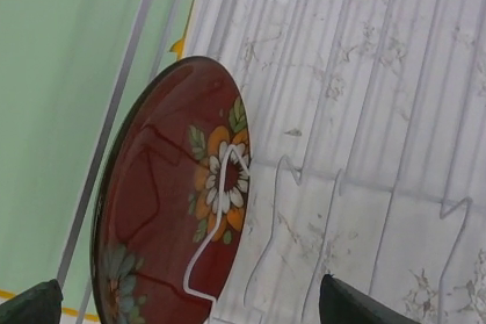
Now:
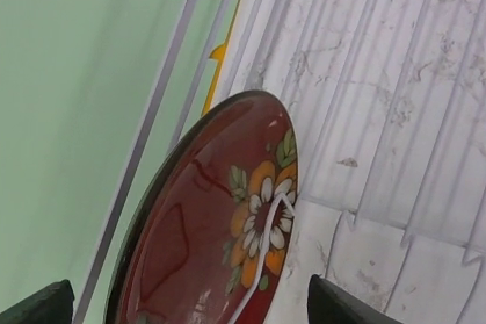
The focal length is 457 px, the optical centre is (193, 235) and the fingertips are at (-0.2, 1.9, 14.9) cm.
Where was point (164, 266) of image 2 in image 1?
[138, 215]
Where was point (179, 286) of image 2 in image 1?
[153, 233]
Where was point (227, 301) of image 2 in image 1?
[196, 249]
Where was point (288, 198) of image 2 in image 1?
[243, 160]
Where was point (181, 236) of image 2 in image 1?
[151, 187]
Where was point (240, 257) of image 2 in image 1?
[205, 211]
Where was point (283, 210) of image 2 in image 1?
[240, 172]
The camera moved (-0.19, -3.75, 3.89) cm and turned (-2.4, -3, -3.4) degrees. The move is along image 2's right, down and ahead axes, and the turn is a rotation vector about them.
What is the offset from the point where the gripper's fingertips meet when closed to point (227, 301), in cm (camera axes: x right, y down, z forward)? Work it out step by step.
Match in image 1: (196, 249)
Lens distortion: small
Without the rotation = (196, 249) rotated by (2.4, 3, 3.4) degrees = (220, 231)
Shift in y = 231 − 301 = -70 px
Pixels from centre = 231 − 235 = -4 px
Depth = (focal length × move down − pixels from centre × move ahead) ÷ shift = (457 × (-3.75) − (-4) × 3.89) ÷ (-70) = (-1713.75 − (-15.56)) ÷ (-70) = -1698.19 ÷ (-70) = 24.3 cm
Right of the camera = (x − centre x) × depth ÷ focal length = (227 − 193) × 24.3 ÷ 457 = 1.8 cm
Down from the camera = (y − centre y) × depth ÷ focal length = (301 − 235) × 24.3 ÷ 457 = 3.5 cm
From the fingertips = (right, down, depth) − fingertips = (1.8, 3.5, 24.3) − (-0.2, 1.9, 14.9) = (2.0, 1.6, 9.4) cm
Is that point where the fingertips would close? no
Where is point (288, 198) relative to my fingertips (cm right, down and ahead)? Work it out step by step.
Match in image 1: (243, 160)
Lens distortion: small
Without the rotation = (243, 160) rotated by (2.4, 3, 3.4) degrees = (273, 143)
Shift in y = 143 − 198 = -55 px
Pixels from centre = 143 − 235 = -92 px
Depth = (focal length × move down − pixels from centre × move ahead) ÷ shift = (457 × (-3.75) − (-92) × 3.89) ÷ (-55) = (-1713.75 − (-357.88)) ÷ (-55) = -1355.87 ÷ (-55) = 24.7 cm
Right of the camera = (x − centre x) × depth ÷ focal length = (288 − 193) × 24.7 ÷ 457 = 5.1 cm
Down from the camera = (y − centre y) × depth ÷ focal length = (198 − 235) × 24.7 ÷ 457 = -2.0 cm
From the fingertips = (right, down, depth) − fingertips = (5.1, -2.0, 24.7) − (-0.2, 1.9, 14.9) = (5.3, -3.9, 9.8) cm
Is that point where the fingertips would close? no
